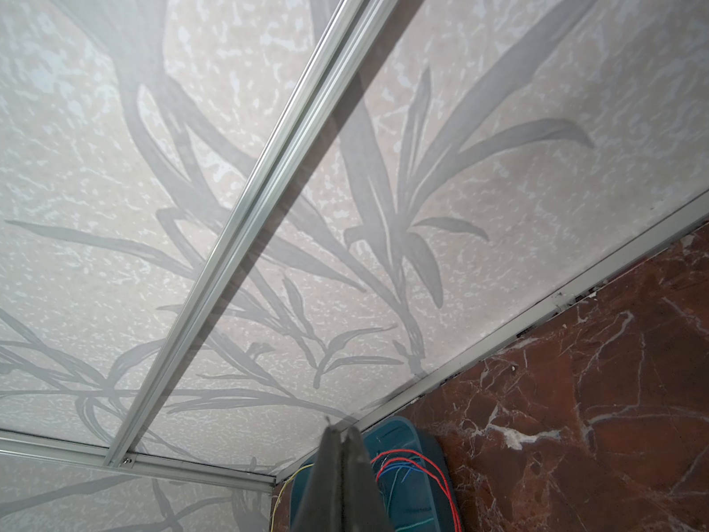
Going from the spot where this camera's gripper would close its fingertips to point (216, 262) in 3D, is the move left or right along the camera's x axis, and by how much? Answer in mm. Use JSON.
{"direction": "left", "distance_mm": 140}

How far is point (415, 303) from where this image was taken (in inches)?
17.18

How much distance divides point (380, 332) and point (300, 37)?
36.7 centimetres

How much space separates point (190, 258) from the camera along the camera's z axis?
0.353 metres

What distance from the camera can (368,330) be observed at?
0.466m

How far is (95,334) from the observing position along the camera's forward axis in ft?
1.382

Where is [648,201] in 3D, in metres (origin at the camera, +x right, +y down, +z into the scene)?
(0.325, -0.067, 0.354)

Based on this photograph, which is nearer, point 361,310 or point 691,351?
point 691,351

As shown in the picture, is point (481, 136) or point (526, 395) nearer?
point (481, 136)

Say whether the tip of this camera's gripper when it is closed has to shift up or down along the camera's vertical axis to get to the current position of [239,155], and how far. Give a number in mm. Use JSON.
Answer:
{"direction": "up", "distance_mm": 150}

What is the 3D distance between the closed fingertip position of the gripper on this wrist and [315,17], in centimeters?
26.3

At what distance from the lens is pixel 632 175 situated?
0.334m

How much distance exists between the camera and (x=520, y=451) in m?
0.367

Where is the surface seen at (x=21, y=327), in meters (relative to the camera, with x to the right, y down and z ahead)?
(-0.477, 0.083, 0.399)

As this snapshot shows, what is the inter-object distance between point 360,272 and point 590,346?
0.274m

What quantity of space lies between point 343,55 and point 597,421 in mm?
406

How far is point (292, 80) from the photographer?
0.250m

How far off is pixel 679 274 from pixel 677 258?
17mm

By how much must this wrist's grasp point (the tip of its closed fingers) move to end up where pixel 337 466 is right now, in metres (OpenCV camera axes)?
(0.002, -0.004, -0.019)

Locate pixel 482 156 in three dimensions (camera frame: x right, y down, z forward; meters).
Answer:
(0.127, -0.102, 0.309)

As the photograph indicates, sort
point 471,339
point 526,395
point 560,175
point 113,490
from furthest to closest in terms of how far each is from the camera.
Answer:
point 113,490
point 471,339
point 526,395
point 560,175

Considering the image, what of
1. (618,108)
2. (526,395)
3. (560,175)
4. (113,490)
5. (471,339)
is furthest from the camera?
(113,490)

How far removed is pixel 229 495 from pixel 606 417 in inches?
33.27

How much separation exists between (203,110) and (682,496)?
20.02 inches

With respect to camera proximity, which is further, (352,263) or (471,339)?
(471,339)

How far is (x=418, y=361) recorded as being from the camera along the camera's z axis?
52.3 cm

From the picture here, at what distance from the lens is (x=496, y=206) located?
0.346 m
